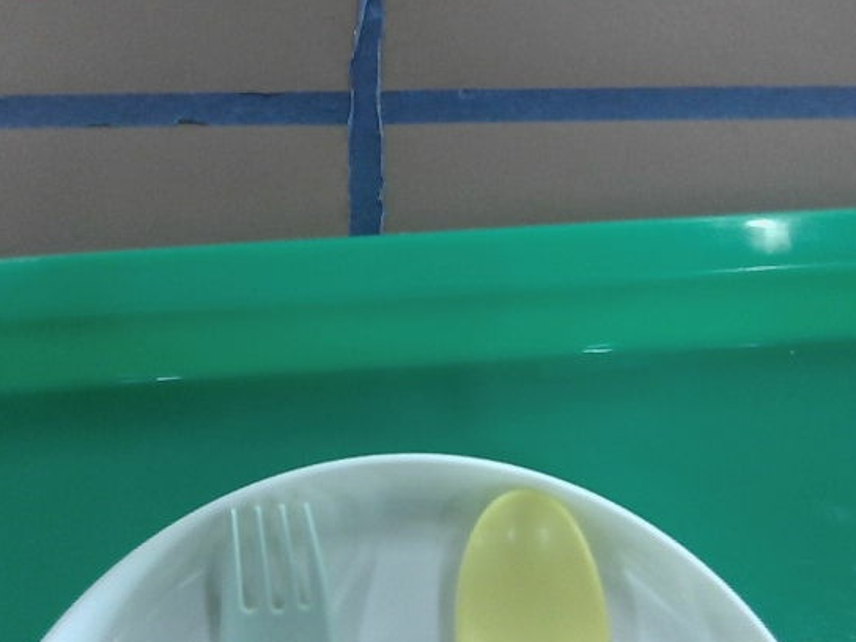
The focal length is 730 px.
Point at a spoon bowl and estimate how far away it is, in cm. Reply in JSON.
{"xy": [531, 606], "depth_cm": 15.6}
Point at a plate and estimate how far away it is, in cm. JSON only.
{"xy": [701, 639], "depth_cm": 16.2}
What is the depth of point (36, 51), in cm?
19.9
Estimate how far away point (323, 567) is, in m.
0.162
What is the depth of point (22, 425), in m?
0.178
